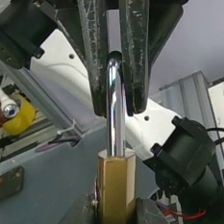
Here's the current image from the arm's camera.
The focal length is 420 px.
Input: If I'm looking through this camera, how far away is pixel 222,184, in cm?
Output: 62.4 cm
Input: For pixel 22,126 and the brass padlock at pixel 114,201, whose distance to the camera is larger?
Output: Pixel 22,126
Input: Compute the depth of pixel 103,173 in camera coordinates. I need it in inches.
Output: 5.1 in
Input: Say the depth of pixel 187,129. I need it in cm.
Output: 53.5 cm
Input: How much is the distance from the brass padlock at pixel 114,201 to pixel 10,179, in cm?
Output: 83.0 cm
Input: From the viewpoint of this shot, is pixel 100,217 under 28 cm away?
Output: Yes
